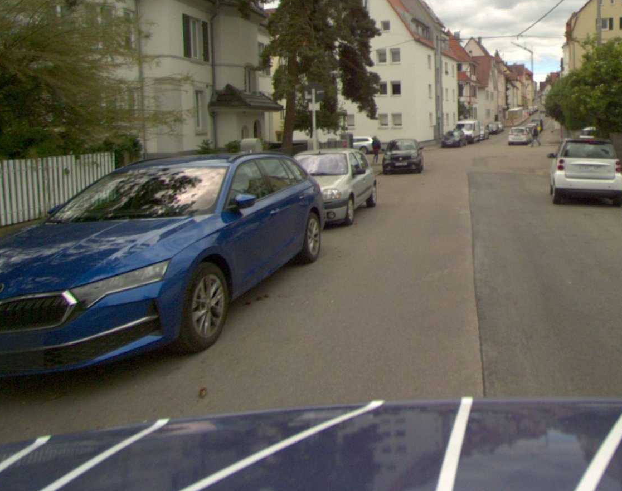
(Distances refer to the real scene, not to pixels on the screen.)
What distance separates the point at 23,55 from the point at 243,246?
5221 mm

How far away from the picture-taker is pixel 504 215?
375 inches

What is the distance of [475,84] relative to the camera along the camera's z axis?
64.8 meters

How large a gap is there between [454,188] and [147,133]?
8968 mm

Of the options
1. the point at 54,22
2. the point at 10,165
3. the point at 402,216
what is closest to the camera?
the point at 54,22

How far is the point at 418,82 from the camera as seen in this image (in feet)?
137

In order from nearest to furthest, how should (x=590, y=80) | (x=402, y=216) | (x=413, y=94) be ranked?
(x=402, y=216) < (x=590, y=80) < (x=413, y=94)

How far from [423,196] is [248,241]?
963cm

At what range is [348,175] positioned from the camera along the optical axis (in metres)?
10.1

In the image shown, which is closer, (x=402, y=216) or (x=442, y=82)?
(x=402, y=216)

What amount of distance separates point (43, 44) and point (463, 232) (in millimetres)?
6496

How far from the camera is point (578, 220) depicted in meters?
8.64

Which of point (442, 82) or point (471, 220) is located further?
point (442, 82)

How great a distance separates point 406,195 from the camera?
14782 millimetres

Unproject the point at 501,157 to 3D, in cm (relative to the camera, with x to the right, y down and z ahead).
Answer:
(1042, -456, 2639)

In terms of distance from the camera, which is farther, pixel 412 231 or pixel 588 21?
pixel 588 21

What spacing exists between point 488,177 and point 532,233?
9953 millimetres

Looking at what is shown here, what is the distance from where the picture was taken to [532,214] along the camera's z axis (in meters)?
9.58

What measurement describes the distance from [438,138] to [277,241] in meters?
45.8

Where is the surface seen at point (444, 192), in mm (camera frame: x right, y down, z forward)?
(3875, -1431, 14512)

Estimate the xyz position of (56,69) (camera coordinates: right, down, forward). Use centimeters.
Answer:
(-320, -237, 770)

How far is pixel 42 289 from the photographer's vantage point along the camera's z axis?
13.2ft

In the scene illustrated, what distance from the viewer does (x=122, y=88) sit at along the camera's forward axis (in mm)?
9371
